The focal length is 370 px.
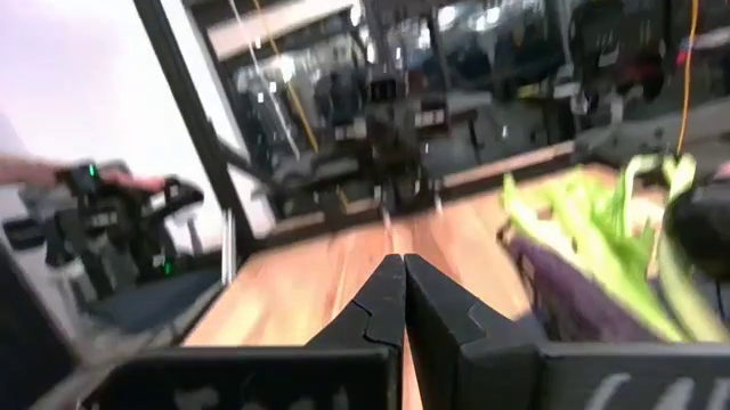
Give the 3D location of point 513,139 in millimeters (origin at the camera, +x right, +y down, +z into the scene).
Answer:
(1364, -634, 3563)

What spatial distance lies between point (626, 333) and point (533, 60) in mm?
3703

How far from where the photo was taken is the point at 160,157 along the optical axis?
2.809 m

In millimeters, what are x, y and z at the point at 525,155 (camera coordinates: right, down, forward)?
(354, -115, 856)

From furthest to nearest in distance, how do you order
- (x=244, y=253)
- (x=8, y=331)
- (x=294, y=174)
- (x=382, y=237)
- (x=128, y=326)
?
(x=8, y=331) > (x=128, y=326) > (x=294, y=174) > (x=244, y=253) > (x=382, y=237)

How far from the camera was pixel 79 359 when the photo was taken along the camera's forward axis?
2211mm

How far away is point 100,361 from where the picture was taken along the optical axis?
7.293 feet

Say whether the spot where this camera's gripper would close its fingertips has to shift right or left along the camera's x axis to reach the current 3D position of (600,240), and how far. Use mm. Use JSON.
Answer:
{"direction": "right", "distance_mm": 134}

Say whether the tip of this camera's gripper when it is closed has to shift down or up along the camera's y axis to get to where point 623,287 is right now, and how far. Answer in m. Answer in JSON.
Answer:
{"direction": "down", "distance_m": 0.028}

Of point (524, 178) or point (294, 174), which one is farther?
point (294, 174)

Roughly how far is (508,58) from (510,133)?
26.94 inches

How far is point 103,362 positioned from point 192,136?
7.438 ft

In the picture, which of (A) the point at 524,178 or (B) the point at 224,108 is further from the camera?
(B) the point at 224,108

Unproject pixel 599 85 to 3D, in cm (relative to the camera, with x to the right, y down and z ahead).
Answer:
(131.0, -68.9, 211.7)

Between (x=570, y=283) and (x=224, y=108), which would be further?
(x=224, y=108)

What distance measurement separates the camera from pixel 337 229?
77.2 centimetres

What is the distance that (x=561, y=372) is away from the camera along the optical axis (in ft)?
0.115

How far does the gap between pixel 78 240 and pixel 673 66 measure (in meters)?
2.774

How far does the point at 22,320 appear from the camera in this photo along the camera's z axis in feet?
6.569

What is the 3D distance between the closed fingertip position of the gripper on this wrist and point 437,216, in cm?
59.1

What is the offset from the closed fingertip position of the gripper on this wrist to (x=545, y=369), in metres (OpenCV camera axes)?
(0.006, -0.002, -0.073)

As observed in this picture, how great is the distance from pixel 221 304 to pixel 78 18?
9.586ft

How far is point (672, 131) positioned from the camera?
10.159 feet

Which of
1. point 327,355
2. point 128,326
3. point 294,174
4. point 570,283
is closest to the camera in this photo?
point 327,355

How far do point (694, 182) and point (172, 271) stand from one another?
0.886 metres

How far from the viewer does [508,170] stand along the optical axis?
790mm

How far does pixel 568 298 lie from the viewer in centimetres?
19.6
